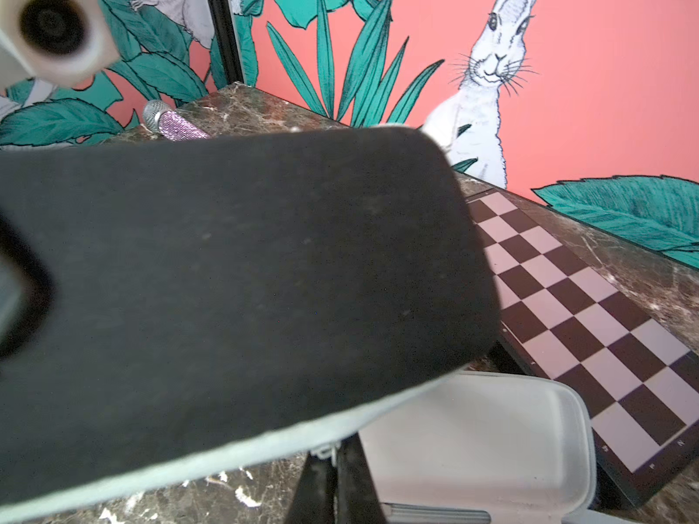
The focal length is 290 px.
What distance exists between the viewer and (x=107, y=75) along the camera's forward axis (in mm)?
486

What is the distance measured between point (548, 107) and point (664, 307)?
0.253m

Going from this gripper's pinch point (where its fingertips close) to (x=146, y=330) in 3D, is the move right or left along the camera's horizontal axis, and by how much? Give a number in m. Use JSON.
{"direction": "left", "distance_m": 0.036}

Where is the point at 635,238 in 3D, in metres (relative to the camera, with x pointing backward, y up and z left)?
(-0.411, 0.029, -0.372)

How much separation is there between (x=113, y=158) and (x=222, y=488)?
0.226 metres

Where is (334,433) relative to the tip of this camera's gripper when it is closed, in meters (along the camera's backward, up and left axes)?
(0.030, 0.018, -0.002)

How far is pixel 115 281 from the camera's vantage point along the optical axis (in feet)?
0.195

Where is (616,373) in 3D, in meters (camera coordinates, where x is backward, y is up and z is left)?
(-0.257, -0.086, -0.221)

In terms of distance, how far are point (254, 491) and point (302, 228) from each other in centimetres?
21.9

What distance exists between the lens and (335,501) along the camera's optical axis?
66mm

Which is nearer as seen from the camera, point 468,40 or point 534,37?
point 534,37

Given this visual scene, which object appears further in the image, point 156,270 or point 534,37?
point 534,37

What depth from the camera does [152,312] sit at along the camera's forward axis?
2.30 inches

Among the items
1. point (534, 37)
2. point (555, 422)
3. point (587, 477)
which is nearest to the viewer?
point (587, 477)

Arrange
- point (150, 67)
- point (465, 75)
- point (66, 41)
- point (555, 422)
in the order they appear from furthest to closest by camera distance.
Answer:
point (150, 67) → point (465, 75) → point (555, 422) → point (66, 41)

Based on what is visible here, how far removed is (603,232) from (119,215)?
0.532 meters

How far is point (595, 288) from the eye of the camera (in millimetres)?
309

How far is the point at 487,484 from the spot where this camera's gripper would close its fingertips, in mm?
189

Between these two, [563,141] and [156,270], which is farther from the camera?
[563,141]

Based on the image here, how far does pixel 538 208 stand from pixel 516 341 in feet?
0.770

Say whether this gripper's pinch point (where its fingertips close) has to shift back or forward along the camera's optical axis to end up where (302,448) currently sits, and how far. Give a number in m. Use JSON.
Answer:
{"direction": "back", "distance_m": 0.030}

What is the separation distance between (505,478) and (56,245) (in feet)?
0.917

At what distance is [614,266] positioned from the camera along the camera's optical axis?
1.226 ft

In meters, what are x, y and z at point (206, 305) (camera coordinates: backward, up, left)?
(-0.061, -0.009, 0.031)

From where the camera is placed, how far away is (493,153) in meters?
0.462

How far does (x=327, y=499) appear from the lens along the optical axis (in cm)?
6.4

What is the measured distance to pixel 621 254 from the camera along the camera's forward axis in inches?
15.18
